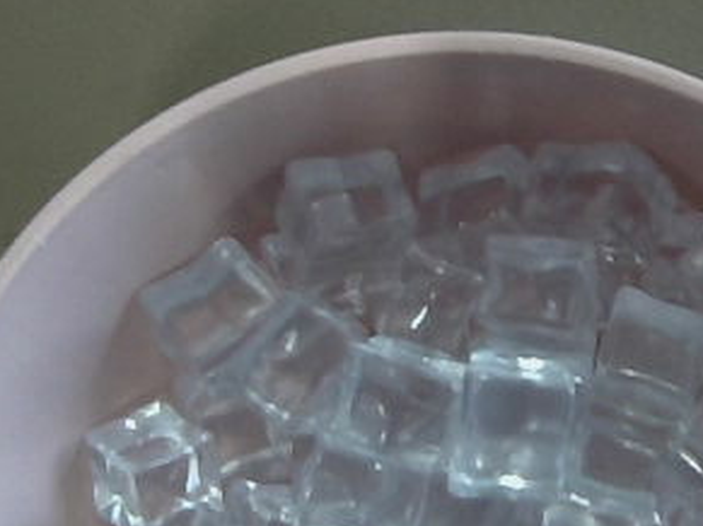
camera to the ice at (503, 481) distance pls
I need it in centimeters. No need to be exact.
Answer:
23 centimeters
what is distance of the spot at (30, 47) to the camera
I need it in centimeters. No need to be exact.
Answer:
30 centimeters
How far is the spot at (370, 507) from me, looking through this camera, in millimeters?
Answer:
237 millimeters
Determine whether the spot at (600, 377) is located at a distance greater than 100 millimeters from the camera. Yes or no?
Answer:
Yes
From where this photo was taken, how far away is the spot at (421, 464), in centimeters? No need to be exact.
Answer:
23 centimeters
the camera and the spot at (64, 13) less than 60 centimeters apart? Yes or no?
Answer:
Yes
